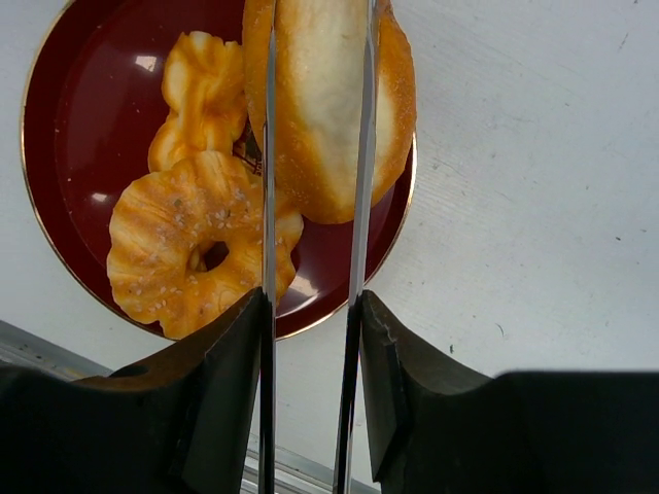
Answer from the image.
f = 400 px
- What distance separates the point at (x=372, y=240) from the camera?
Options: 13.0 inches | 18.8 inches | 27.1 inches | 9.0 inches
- 13.0 inches
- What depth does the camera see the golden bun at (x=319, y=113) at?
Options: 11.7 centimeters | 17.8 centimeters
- 17.8 centimeters
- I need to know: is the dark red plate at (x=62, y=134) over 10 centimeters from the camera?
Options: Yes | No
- Yes
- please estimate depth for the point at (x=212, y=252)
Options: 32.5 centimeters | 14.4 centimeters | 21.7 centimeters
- 32.5 centimeters
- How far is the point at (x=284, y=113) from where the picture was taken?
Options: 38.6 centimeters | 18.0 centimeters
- 18.0 centimeters
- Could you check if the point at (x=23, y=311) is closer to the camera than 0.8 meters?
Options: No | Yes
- Yes
